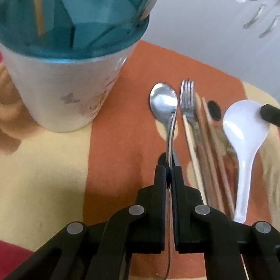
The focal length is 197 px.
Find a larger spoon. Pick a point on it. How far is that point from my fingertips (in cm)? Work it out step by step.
Where the fingertips would meet: at (166, 177), depth ≈ 13.1 cm
Larger spoon: at (163, 104), depth ≈ 23.8 cm
Ahead = object depth - fingertip depth = 23.8 - 13.1 = 10.7 cm
Right of the fingertips ≈ -0.3 cm
Down from the fingertips ≈ -6.1 cm
Total distance = √(ahead² + right² + down²) = √(10.7² + (-0.3)² + (-6.1)²) = 12.3 cm
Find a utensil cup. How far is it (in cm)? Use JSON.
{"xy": [64, 83], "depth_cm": 10.8}
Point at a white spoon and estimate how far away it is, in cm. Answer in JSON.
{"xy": [244, 121], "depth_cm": 20.0}
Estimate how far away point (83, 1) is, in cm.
14.3
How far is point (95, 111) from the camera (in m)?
0.179
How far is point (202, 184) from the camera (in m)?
0.221
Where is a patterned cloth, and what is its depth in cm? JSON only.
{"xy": [41, 172], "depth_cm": 15.3}
